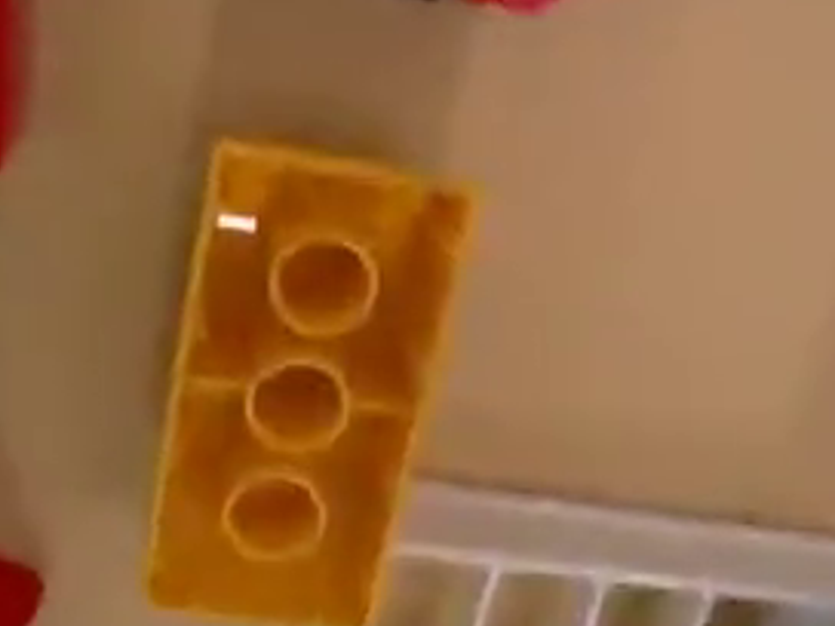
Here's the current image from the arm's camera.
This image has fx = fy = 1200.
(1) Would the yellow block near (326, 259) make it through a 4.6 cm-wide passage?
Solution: yes
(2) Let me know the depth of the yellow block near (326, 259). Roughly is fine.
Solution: about 0.15 m
